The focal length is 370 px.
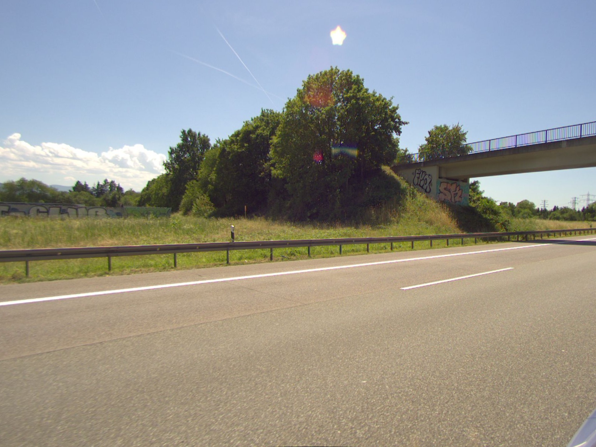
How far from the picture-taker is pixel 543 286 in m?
8.10

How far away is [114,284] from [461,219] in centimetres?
3208

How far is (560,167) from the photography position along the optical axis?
31.0 m

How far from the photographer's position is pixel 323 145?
36.9 m

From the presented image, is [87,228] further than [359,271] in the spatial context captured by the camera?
Yes

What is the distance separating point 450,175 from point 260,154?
30657mm

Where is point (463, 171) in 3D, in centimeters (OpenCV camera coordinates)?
(1688, -511, 3691)

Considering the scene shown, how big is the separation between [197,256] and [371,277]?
8183 mm

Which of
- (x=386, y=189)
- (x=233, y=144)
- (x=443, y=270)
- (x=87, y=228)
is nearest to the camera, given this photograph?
(x=443, y=270)

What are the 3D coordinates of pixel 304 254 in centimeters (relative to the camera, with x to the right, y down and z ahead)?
(32, 133, 1628)

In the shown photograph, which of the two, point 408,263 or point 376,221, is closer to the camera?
point 408,263

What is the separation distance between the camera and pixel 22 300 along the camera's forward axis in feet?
25.1

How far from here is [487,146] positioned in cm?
3256

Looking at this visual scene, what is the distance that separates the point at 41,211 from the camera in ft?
155

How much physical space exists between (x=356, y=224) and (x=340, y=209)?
405cm

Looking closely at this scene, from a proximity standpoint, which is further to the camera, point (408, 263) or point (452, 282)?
point (408, 263)

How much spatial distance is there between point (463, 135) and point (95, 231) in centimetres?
4476

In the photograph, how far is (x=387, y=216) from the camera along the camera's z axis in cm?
3343

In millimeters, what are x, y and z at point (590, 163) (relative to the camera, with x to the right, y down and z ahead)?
(23696, -4675, 28782)

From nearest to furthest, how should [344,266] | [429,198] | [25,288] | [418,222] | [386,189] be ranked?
[25,288]
[344,266]
[418,222]
[429,198]
[386,189]

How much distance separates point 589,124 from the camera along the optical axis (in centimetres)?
2576

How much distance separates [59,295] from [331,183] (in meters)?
30.8

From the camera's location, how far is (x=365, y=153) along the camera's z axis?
42.0 m
